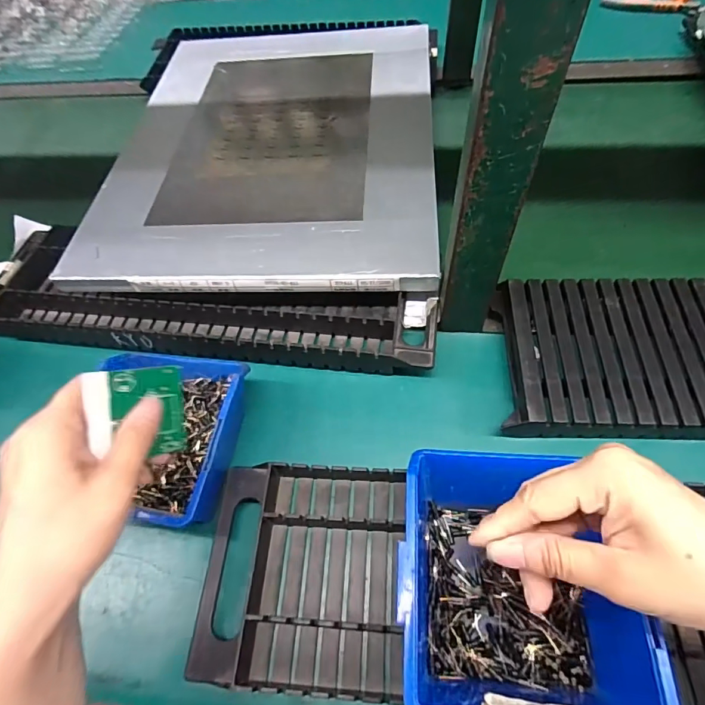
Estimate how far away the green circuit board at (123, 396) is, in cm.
24.9
